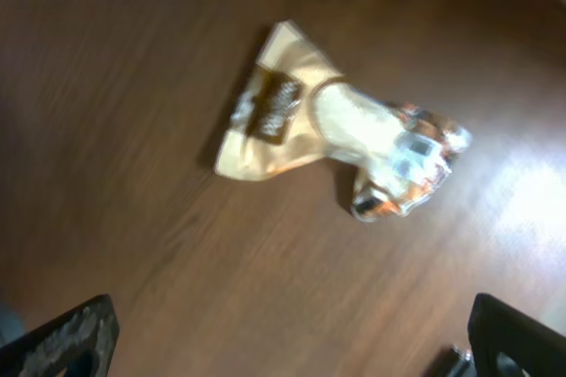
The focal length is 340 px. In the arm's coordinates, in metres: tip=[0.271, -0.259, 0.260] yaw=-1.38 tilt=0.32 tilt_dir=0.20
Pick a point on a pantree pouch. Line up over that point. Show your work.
Pantree pouch: pixel (304, 119)
Going straight down, the gripper lands at: (297, 194)
Gap right in the picture ≈ 0.005 m
Gap up in the picture ≈ 0.075 m
Picture right, in the arm's axes = (cos(yaw), sin(yaw)) = (cos(-1.38), sin(-1.38)) = (0.190, -0.982)
Picture up, in the arm's axes = (-sin(yaw), cos(yaw)) = (0.982, 0.190)
Move = gap right × picture right + gap up × picture up = 0.005 × (0.190, -0.982) + 0.075 × (0.982, 0.190) = (0.075, 0.009) m
Target = tip + move = (0.271, -0.259) + (0.075, 0.009) = (0.346, -0.250) m
Distance to move = √(0.075² + 0.009²) = 0.076 m
Lined up before the move (within 0.02 m)? 0.076 ≥ 0.02, so no
